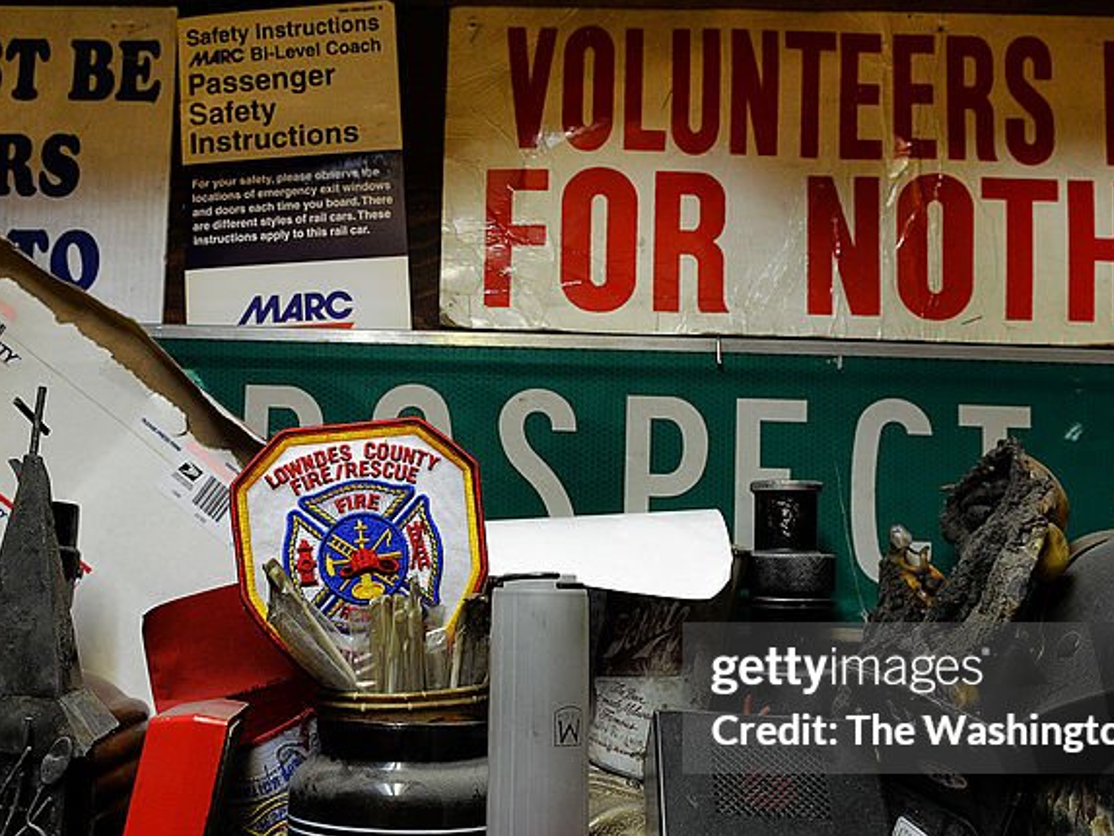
From where the picture was taken, the green street sign is about 93.9 cm away.
Measured from the camera, the glass jar is 65.7 cm away.
The fire department patch @ (360, 522) is at a depth of 76.4 cm.
The camera's distance to the spot at pixel (704, 471) comes out to 93.5 cm.
